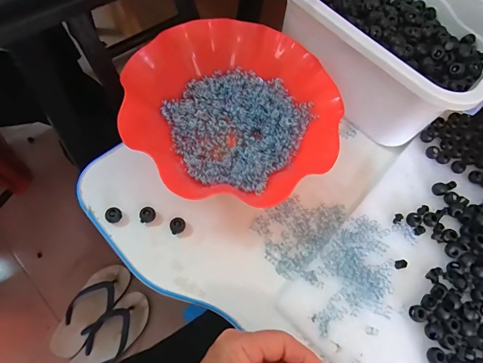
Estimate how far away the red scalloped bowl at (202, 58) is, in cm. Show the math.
Edge pixels: (118, 112), (344, 112)
Physical size ≈ 24.4 cm
Apparent size = 344 − 118 = 226 px
Focal length ≈ 350 px
Distance = focal length × physical size ÷ apparent size = 350 × 24.4 ÷ 226 = 37.8 cm
